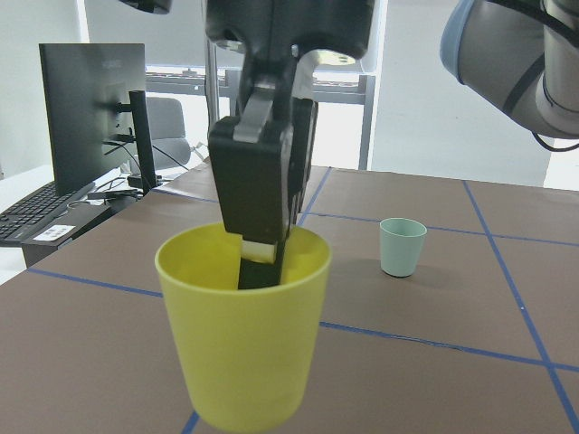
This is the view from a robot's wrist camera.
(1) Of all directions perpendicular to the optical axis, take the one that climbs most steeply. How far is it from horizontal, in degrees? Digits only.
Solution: 67
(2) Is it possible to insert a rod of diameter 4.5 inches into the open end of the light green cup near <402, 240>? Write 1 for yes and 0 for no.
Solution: 0
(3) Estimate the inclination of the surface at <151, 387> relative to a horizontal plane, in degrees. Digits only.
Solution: 0
